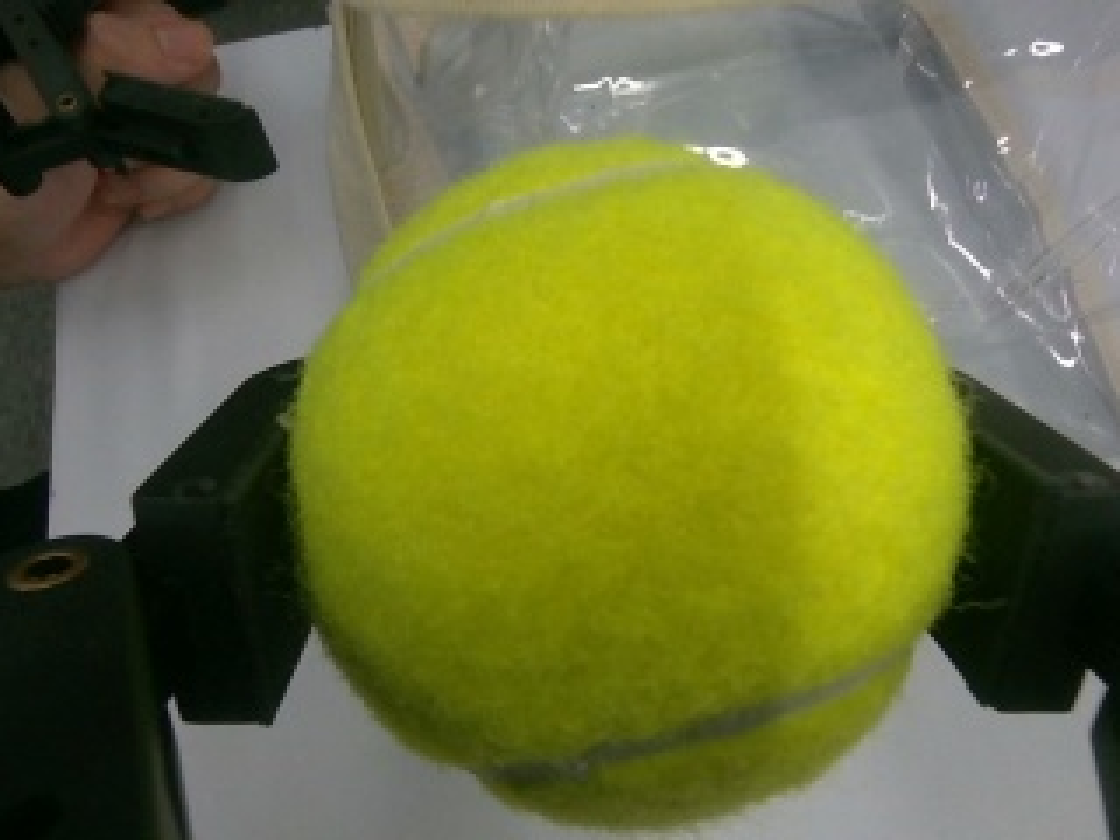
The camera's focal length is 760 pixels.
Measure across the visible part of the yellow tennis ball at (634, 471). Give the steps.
Physical size ≈ 6.2 cm
Endpoints: (463, 765), (797, 193)
Size in the image = √((797 − 463)² + (765 − 193)²) = 662 px
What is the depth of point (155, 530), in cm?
7.1
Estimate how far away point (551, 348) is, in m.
0.063
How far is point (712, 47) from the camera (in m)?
0.334
